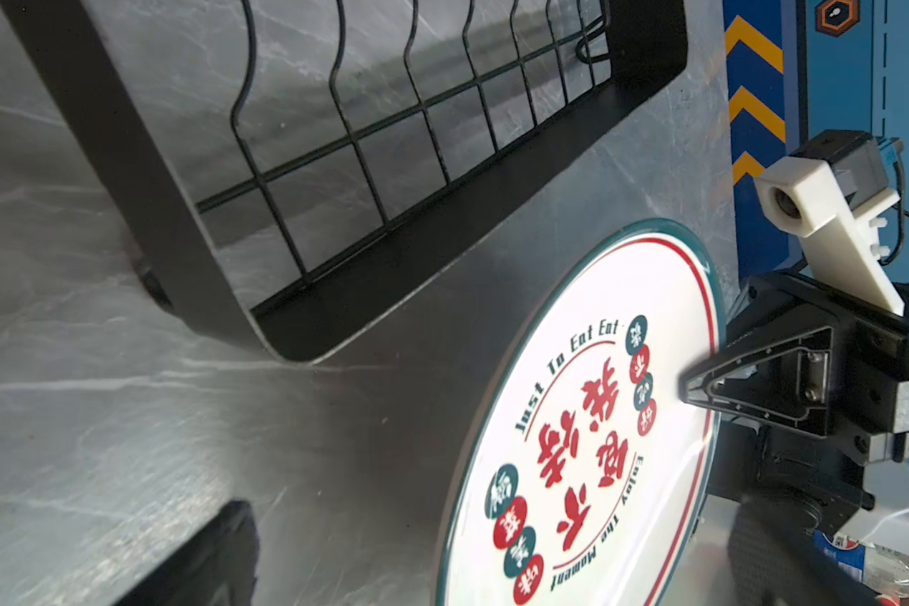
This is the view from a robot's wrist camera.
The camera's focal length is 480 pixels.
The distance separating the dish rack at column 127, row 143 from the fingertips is 0.099 m.
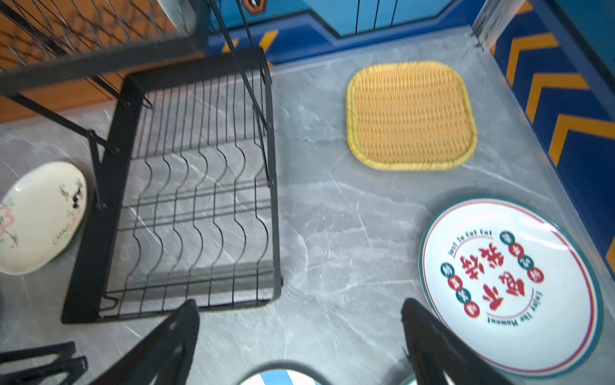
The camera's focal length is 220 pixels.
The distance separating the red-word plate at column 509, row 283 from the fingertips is 0.347 m.
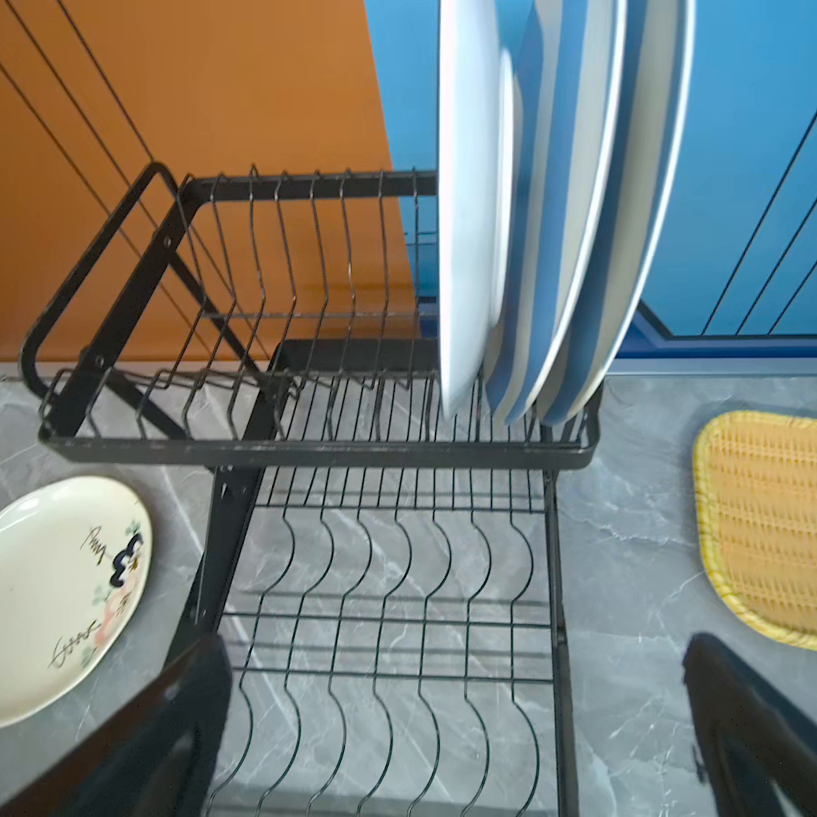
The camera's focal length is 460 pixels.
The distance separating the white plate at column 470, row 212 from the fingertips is 0.117 m.
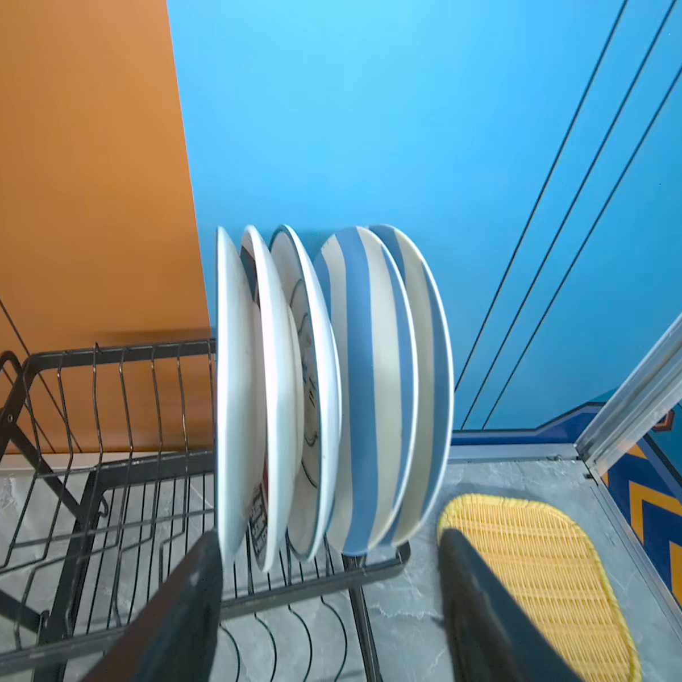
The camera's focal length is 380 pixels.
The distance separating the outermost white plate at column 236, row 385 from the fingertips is 0.087 m.
